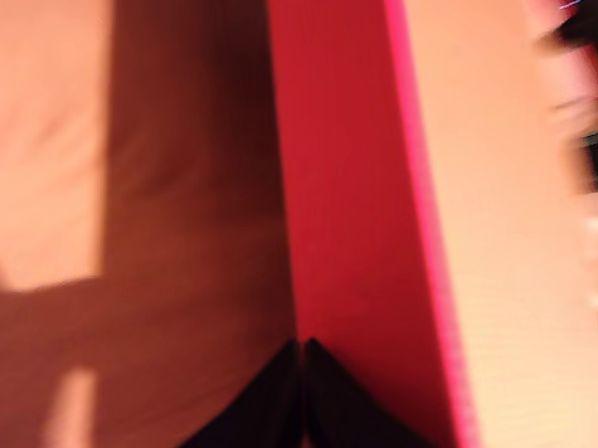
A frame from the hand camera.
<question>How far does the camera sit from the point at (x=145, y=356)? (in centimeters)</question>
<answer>Around 21.5 centimeters.</answer>
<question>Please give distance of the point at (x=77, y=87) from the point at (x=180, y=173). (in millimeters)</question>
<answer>Around 54 millimeters.</answer>
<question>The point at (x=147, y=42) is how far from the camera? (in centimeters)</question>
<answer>Around 24.8 centimeters.</answer>
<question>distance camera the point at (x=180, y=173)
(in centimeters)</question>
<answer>Around 24.7 centimeters.</answer>
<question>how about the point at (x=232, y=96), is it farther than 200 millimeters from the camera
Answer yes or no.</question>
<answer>Yes.</answer>
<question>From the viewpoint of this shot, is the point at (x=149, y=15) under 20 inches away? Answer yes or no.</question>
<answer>Yes.</answer>
